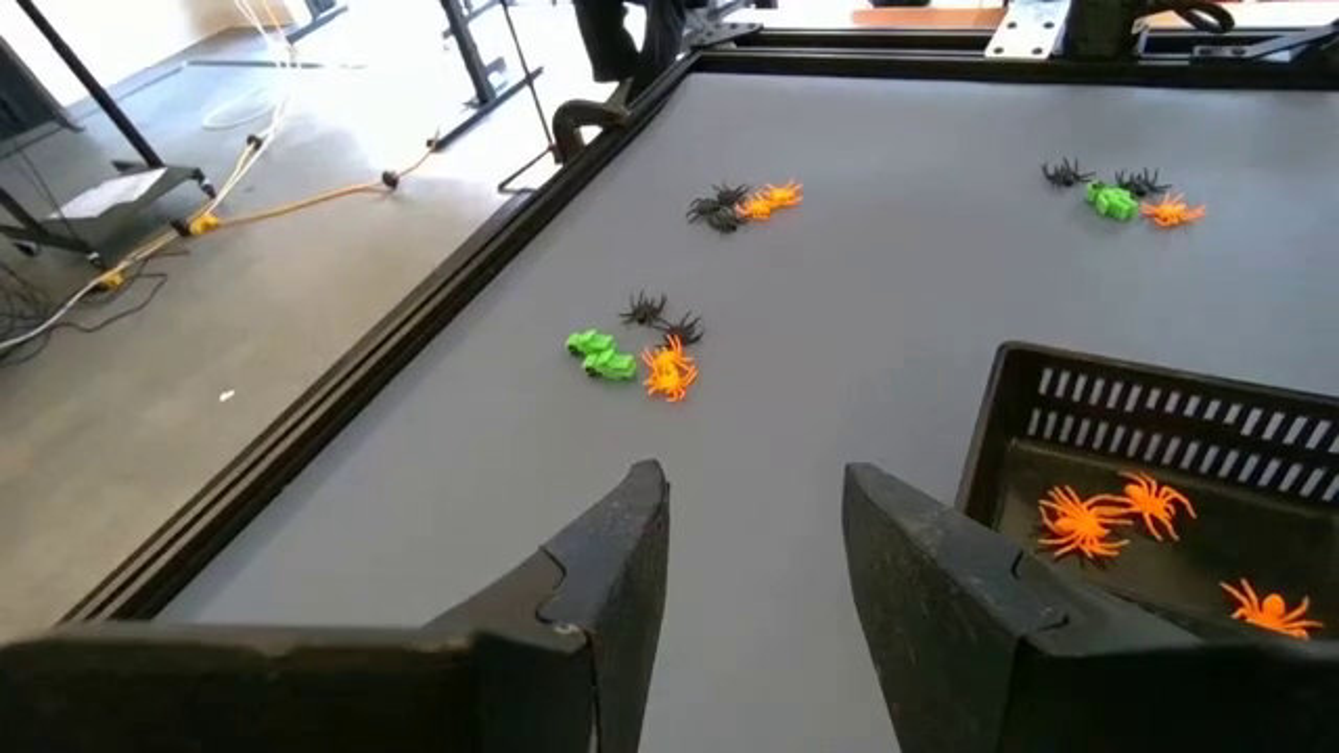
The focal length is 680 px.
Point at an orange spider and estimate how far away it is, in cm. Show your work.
Pixel: (1080, 521)
Opposite edges: (1045, 522), (1126, 522)
Apparent size = 1126 - 1045 = 81 px
Actual size ≈ 3.3 cm
Depth = focal length * actual size / apparent size = 680 * 3.3 / 81 = 27.7 cm
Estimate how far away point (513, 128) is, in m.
2.794
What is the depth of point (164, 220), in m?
2.829
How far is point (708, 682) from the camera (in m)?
0.276
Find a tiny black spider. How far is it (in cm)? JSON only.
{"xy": [1141, 185], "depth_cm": 44.7}
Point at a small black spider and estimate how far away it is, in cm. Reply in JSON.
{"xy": [1061, 176], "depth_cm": 47.0}
